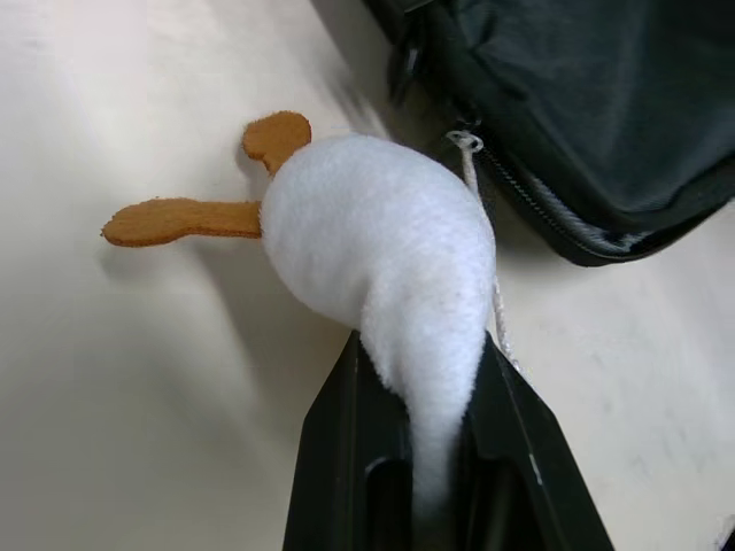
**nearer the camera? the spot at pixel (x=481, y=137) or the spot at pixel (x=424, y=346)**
spot at pixel (x=424, y=346)

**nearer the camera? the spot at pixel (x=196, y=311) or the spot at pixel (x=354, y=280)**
spot at pixel (x=354, y=280)

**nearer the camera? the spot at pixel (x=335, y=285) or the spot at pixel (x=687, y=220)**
spot at pixel (x=335, y=285)

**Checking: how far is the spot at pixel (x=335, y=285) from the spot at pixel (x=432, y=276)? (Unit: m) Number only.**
0.019

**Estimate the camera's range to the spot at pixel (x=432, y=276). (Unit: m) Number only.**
0.065

